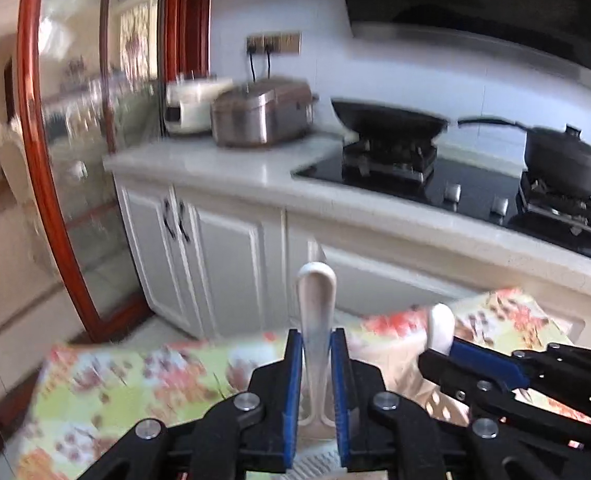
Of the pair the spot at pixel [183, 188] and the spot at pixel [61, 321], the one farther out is the spot at pixel [61, 321].
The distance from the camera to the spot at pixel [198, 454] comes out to 0.057 meters.
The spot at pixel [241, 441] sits 0.066 meters from the camera.
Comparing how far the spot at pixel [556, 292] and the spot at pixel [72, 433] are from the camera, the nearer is the spot at pixel [72, 433].
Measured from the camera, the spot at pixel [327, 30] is 1.002 meters away.
